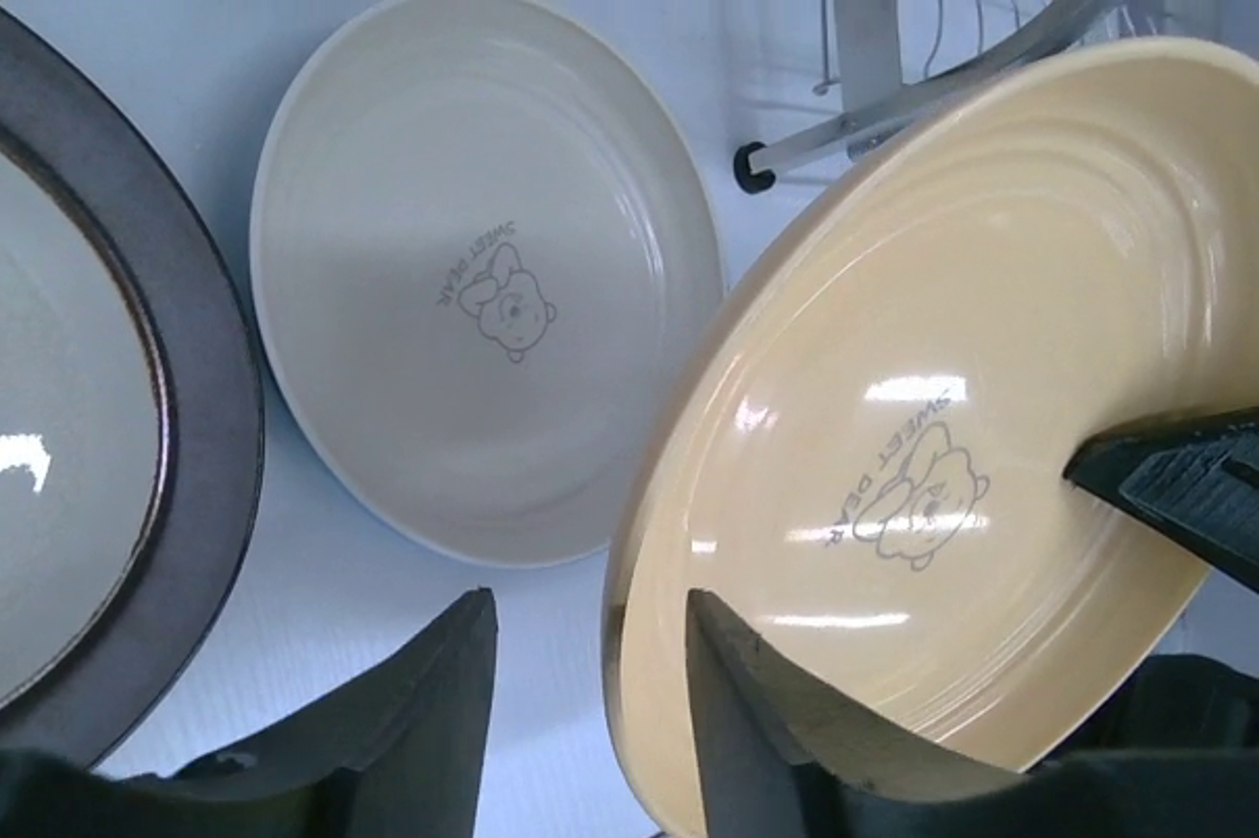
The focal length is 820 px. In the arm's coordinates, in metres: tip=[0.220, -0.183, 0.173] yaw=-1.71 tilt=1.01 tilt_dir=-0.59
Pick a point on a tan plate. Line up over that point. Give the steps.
Tan plate: pixel (1020, 282)
Spot straight below the gripper: (588, 607)
Error right in the picture ≈ 0.098 m
Error up in the picture ≈ 0.067 m
Picture right, in the arm's axes = (cos(yaw), sin(yaw)) = (cos(-1.71), sin(-1.71)) = (-0.139, -0.990)
Picture up, in the arm's axes = (-sin(yaw), cos(yaw)) = (0.990, -0.139)
Move = error right · picture right + error up · picture up = 0.098 · (-0.139, -0.990) + 0.067 · (0.990, -0.139) = (0.053, -0.106) m
Goal = tip + move = (0.220, -0.183) + (0.053, -0.106) = (0.273, -0.289) m
Length of the move = √(0.053² + (-0.106)²) = 0.119 m
Lined up to begin with (within 0.02 m)? 0.119 ≥ 0.02, so no
